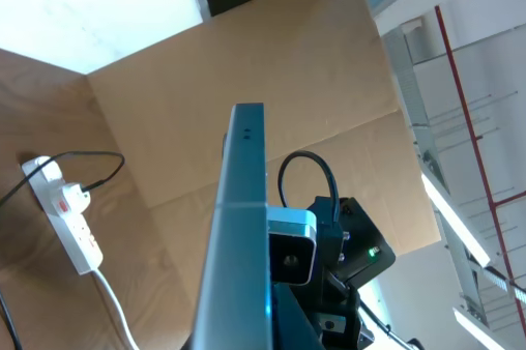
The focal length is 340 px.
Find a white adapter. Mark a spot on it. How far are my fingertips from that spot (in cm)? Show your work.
Where the fingertips would meet: at (246, 304), depth ~ 9.5 cm
White adapter: at (64, 200), depth ~ 52.0 cm
Forward = object depth - fingertip depth = 52.0 - 9.5 = 42.5 cm
Right of the fingertips ~ -28.8 cm
Down from the fingertips ~ -1.0 cm
Total distance = sqrt(forward**2 + right**2 + down**2) = sqrt(42.5**2 + (-28.8)**2 + (-1.0)**2) = 51.3 cm
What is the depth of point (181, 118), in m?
0.931
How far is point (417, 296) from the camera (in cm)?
372.3
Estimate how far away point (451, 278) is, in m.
3.671
